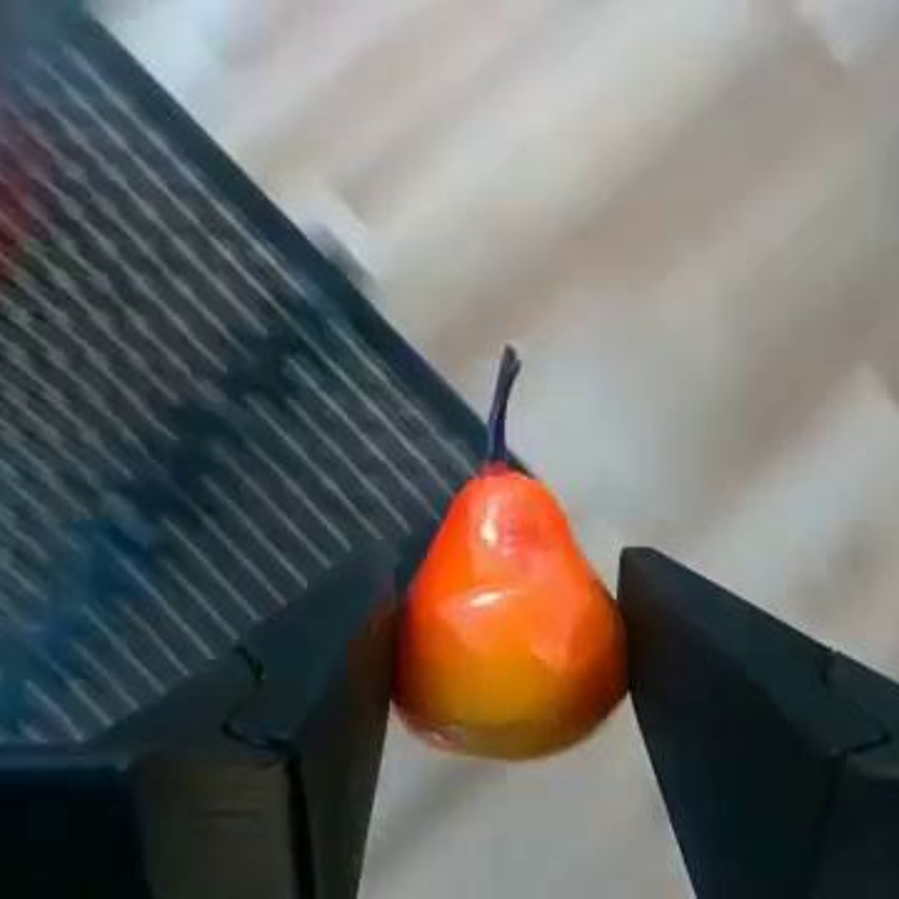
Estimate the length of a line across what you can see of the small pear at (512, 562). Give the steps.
Actual span ≈ 2.4 cm
Edges: (437, 532), (613, 603)
Apparent span = √((613 - 437)² + (603 - 532)²) = 190 px
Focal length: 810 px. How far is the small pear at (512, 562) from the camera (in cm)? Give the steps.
Depth = focal length · actual span / apparent span = 810 · 2.4 / 190 = 10.2 cm
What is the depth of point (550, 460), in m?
0.370
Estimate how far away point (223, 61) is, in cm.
37.6
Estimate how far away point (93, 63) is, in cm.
23.0
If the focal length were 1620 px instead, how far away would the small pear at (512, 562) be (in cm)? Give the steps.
Depth = focal length · actual span / apparent span = 1620 · 2.4 / 190 = 20.5 cm
